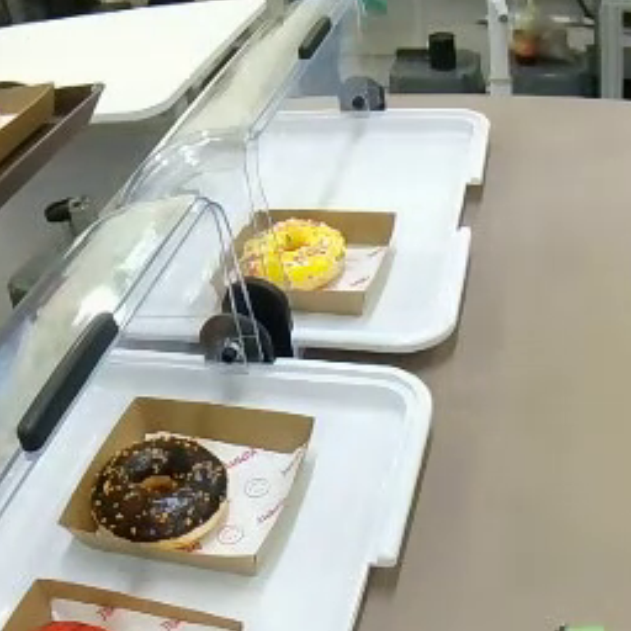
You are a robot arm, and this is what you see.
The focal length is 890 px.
If the robot picked up the cardboard box near (255, 430), it would carry it to the shallow brown cardboard tray near (23, 617) by moving it to the left in the frame.
The answer for where the shallow brown cardboard tray near (23, 617) is vertically in the image relative to the cardboard box near (255, 430) is down.
